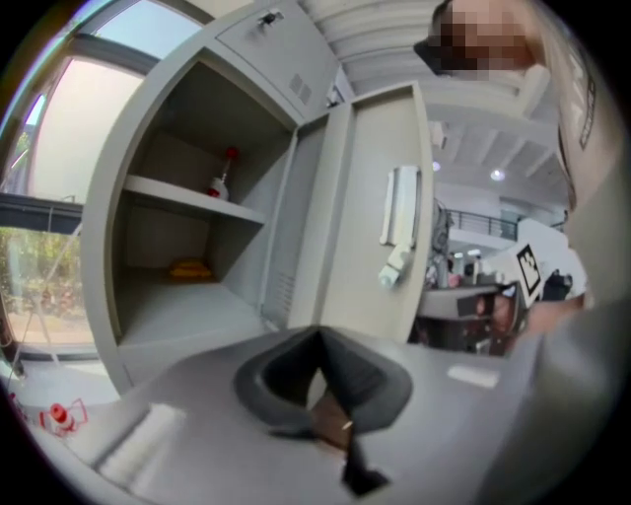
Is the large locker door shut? No, the large locker door is open.
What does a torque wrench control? How tightly a fastener is turned
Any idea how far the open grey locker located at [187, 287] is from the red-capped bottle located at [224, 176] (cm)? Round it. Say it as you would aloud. thirty-five centimetres
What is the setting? A bright indoor space with large windows
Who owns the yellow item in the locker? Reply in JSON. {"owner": null, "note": "can't tell from the photo"}
